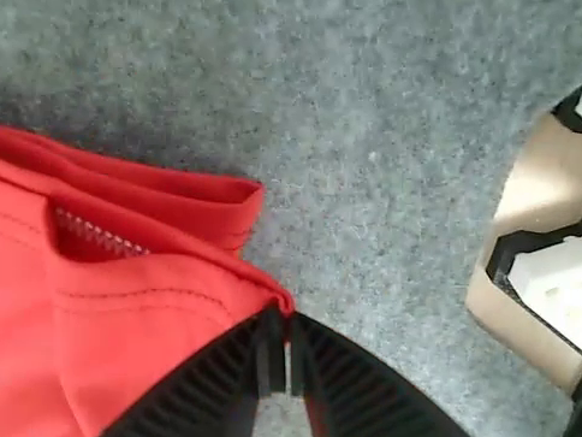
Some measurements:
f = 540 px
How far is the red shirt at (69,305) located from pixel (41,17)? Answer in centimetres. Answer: 7.6 centimetres.
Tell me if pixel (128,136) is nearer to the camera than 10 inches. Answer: Yes.
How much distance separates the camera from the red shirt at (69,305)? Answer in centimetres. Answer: 15.2 centimetres.
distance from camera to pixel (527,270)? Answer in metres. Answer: 0.165 metres.
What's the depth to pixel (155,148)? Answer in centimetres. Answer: 15.8 centimetres.
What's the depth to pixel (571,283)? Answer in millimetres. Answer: 157 millimetres.
